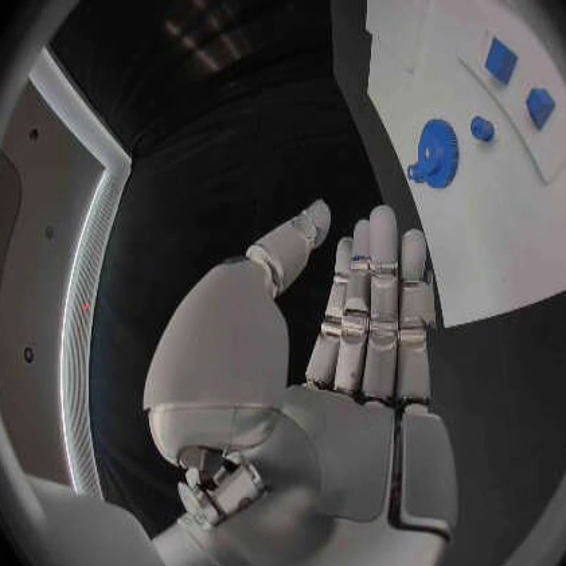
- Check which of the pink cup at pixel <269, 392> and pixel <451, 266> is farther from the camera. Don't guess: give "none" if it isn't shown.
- none
